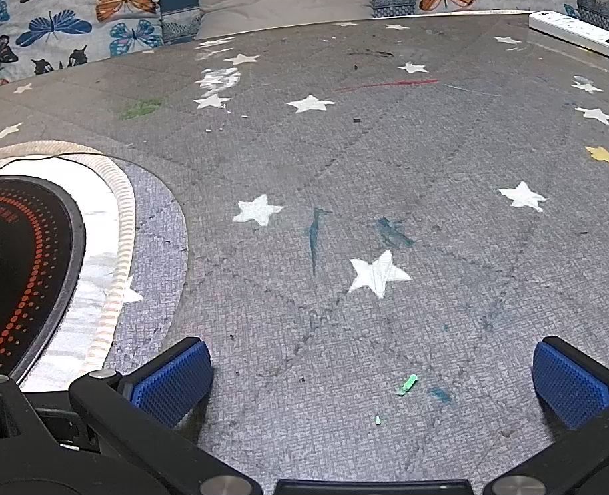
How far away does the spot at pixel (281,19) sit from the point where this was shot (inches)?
Its depth is about 59.0 inches.

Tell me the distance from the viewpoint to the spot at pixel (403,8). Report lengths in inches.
Roughly 64.4 inches from the viewpoint.

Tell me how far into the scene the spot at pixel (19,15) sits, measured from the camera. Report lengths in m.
Its depth is about 1.362 meters.

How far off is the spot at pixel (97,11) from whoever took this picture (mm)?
About 1410 millimeters.

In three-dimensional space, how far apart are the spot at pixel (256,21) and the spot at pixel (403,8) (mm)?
About 548 millimeters, straight-line.

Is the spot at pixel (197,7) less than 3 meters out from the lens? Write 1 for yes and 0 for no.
1

